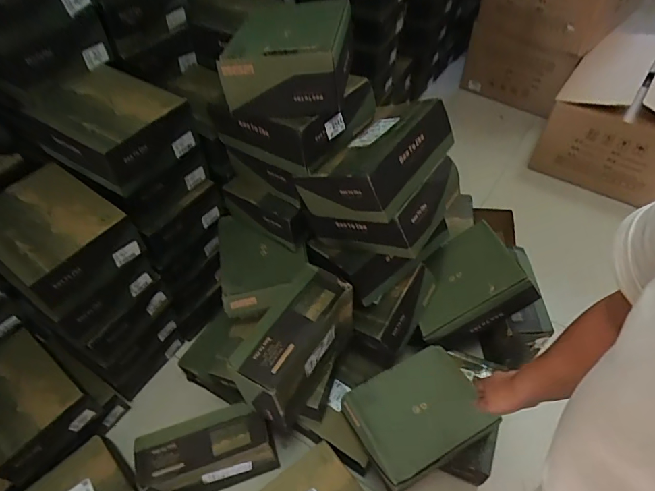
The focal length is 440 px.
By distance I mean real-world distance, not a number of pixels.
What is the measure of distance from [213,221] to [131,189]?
1.120 feet

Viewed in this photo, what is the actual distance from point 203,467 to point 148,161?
0.754m

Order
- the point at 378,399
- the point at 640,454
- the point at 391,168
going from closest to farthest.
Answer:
1. the point at 640,454
2. the point at 391,168
3. the point at 378,399

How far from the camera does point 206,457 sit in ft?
3.497

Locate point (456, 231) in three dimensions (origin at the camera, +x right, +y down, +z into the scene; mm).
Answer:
(444, -46, 1530)

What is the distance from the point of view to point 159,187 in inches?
44.37

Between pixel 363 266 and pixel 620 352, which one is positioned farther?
pixel 363 266

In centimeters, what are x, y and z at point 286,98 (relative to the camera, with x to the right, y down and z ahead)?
(-8.8, -31.5, 96.6)

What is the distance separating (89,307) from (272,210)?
520 mm

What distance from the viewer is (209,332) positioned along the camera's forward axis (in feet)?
4.204

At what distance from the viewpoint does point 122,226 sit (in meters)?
1.043

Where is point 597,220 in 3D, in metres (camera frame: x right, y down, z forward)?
(1.133, -0.101, 1.870)

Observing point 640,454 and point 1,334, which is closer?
point 640,454

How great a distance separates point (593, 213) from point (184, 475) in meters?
1.814

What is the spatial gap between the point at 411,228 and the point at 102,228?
2.275ft

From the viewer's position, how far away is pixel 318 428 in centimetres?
120.4

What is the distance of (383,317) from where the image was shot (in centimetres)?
125.8

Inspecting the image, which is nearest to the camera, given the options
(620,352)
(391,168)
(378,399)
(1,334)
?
(620,352)

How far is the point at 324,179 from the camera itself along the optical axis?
3.360ft

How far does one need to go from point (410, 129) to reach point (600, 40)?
1737mm

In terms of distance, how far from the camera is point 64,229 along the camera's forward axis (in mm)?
1008

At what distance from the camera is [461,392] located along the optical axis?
1152mm

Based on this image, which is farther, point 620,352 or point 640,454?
point 620,352
